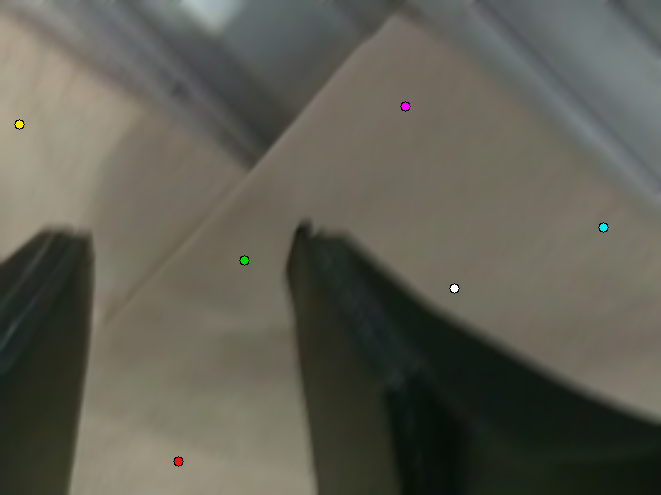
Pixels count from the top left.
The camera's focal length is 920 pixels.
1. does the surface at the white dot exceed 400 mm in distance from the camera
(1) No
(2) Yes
(1)
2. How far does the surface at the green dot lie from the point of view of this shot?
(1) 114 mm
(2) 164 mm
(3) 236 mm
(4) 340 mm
(2)
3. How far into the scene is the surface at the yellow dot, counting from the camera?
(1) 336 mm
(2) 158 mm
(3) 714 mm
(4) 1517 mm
(2)
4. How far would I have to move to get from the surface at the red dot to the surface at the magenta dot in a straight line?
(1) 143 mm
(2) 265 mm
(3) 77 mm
(3)
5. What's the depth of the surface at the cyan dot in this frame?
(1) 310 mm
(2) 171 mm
(2)
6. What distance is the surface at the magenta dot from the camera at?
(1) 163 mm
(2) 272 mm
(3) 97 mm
(1)
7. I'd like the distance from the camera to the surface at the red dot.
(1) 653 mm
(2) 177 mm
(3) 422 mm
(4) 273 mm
(2)
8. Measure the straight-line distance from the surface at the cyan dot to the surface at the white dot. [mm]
28 mm
